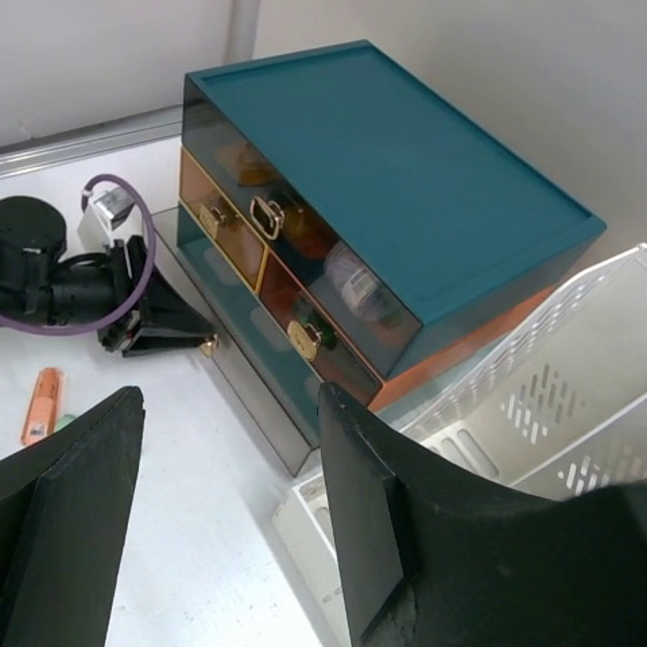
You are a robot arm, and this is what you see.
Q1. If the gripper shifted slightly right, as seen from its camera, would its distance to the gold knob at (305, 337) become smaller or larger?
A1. smaller

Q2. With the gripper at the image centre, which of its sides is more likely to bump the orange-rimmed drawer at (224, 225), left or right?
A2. left

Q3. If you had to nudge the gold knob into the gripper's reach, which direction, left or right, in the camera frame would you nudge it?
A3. left

